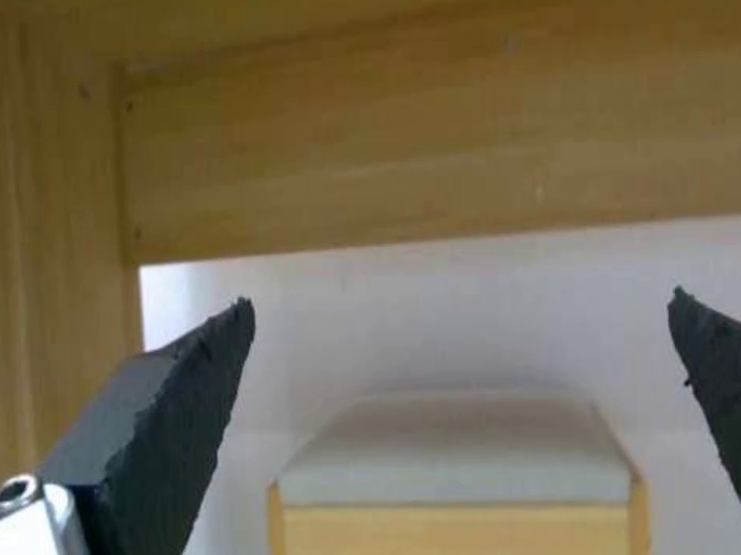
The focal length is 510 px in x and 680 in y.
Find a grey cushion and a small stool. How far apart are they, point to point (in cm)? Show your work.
Grey cushion: pixel (487, 446), depth ≈ 49.3 cm
Small stool: pixel (466, 519), depth ≈ 45.4 cm
Difference in the image plane ≈ 4.8 cm
Depth difference = 49.3 - 45.4 = 3.9 cm
Distance = sqrt(difference in the image plane^2 + depth difference^2) = sqrt(4.8^2 + 3.9^2) = 6.2 cm
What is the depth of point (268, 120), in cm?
65.8
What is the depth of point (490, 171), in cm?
61.0
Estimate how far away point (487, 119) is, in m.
0.61
